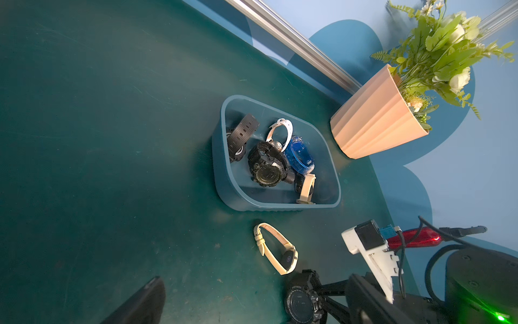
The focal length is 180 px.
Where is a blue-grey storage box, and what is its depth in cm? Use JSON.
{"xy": [241, 192], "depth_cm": 21.0}
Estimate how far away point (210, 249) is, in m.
0.229
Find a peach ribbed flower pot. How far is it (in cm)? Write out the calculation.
Pixel: (375, 123)
Edges: (356, 92), (388, 148)
Size in the image = √((388 - 356)² + (148 - 92)²) = 64 px
True size ≈ 16.7 cm
Distance = focal length × true size / size in the image = 180 × 16.7 / 64 = 47.0 cm
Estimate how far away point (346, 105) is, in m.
0.514
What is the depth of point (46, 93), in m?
0.188
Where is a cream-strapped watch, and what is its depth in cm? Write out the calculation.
Pixel: (285, 267)
Edges: (255, 227), (294, 267)
Size in the image = √((294 - 255)² + (267 - 227)²) = 56 px
True size ≈ 7.7 cm
Distance = focal length × true size / size in the image = 180 × 7.7 / 56 = 24.8 cm
